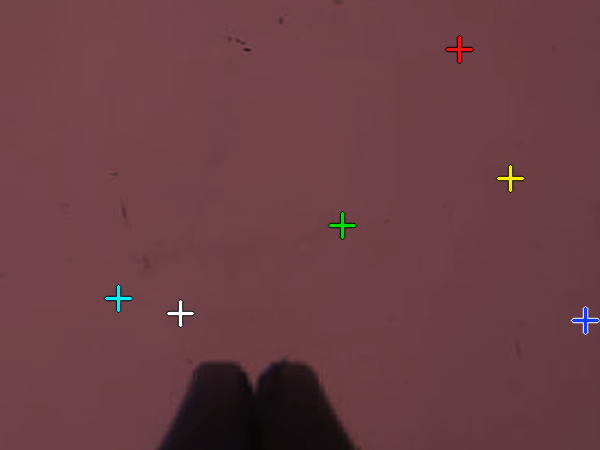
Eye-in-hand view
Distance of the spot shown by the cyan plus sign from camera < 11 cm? No.
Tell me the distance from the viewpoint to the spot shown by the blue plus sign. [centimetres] Approximately 25.6 cm.
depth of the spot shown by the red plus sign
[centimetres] Approximately 30.4 cm.
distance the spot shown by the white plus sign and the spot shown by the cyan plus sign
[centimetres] Approximately 1.4 cm.
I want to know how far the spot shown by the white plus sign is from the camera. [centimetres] Approximately 24.4 cm.
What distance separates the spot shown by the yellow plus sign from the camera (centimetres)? Approximately 27.8 cm.
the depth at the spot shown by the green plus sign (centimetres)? Approximately 26.4 cm.
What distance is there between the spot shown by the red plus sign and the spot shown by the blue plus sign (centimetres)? Approximately 8.8 cm.
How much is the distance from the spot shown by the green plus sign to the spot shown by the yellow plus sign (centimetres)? Approximately 4.7 cm.
